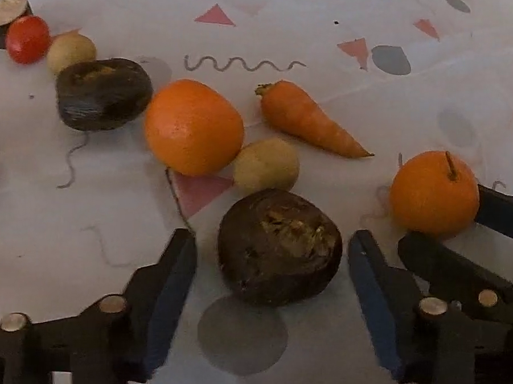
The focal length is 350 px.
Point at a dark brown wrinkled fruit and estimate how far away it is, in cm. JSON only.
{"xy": [278, 246], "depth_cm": 10.6}
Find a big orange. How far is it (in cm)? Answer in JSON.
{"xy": [193, 128], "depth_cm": 12.5}
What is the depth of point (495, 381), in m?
0.057
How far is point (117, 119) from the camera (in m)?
0.138
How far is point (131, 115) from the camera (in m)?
0.143
